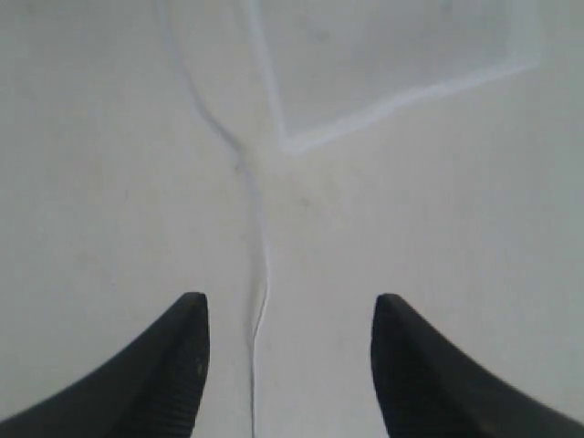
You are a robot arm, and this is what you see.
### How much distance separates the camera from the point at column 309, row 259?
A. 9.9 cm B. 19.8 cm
B

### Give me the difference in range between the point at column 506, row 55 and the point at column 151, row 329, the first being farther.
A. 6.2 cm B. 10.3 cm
B

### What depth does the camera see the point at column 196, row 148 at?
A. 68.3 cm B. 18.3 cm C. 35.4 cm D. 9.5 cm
B

